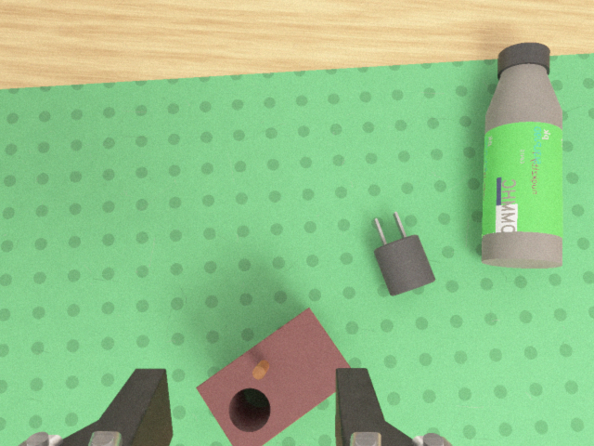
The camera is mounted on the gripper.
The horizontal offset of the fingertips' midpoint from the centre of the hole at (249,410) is 0.021 m.
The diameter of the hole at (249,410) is 0.020 m.
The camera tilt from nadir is 10°.
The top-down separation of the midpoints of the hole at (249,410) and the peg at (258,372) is 0.021 m.
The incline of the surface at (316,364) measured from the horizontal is 0°.
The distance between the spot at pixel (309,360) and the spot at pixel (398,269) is 0.080 m.
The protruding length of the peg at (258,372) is 0.031 m.
